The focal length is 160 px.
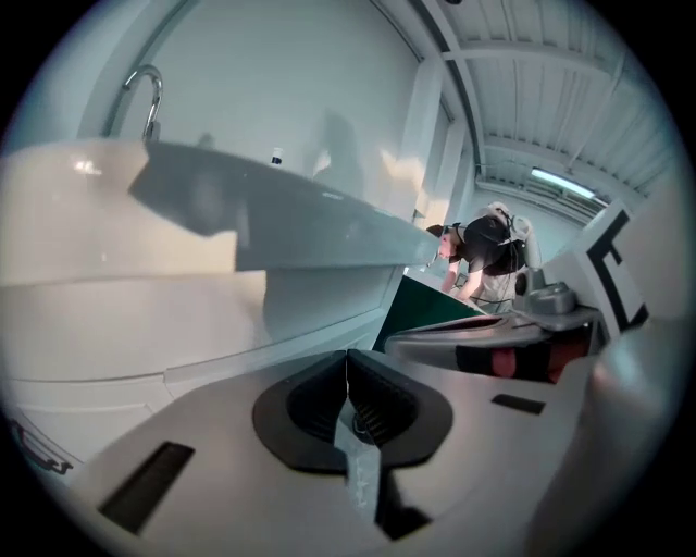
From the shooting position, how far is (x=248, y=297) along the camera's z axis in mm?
109

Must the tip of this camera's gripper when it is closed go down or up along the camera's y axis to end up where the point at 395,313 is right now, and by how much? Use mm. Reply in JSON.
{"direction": "down", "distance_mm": 58}

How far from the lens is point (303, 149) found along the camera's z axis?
0.593 metres

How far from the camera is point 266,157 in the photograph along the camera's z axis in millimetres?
507

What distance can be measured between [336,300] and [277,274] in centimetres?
8.6

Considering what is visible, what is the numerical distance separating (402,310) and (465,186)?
9.492ft

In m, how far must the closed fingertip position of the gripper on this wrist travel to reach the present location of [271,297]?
0.078

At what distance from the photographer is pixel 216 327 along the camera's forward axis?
9.8 centimetres

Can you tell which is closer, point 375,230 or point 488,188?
point 375,230

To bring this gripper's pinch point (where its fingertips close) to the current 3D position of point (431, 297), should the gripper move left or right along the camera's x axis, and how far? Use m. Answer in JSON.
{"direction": "right", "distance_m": 0.210}

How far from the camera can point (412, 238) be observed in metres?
0.177

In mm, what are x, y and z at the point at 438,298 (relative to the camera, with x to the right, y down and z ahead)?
(236, 62, 389)

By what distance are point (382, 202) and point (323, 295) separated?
1135 millimetres

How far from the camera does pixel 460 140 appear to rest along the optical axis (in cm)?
142.0

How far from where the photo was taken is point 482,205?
2.797m

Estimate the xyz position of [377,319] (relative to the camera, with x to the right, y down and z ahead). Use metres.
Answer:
(0.056, 0.082, 0.290)

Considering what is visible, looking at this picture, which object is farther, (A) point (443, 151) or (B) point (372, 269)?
(A) point (443, 151)

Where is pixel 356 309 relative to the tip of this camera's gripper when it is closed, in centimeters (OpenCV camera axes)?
(0.5, -0.3, 12.2)

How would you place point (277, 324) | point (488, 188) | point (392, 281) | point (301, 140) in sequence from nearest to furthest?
point (277, 324)
point (392, 281)
point (301, 140)
point (488, 188)

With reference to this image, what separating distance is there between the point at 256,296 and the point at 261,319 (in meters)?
0.023

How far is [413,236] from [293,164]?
66.3cm

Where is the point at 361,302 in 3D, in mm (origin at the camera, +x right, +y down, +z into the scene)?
(21, 42, 235)

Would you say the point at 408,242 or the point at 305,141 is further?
the point at 305,141

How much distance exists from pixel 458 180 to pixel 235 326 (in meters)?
3.142

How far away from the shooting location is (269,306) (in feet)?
0.410

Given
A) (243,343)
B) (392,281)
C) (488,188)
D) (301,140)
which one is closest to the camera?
(243,343)

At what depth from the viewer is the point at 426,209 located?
1724 mm
